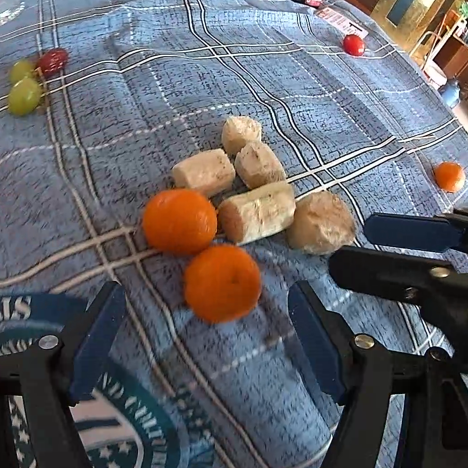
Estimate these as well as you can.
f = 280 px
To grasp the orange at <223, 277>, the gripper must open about 34 millimetres.
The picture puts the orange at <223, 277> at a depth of 117 millimetres.
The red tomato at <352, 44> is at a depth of 288 millimetres.
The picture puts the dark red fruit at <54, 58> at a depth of 180 millimetres.
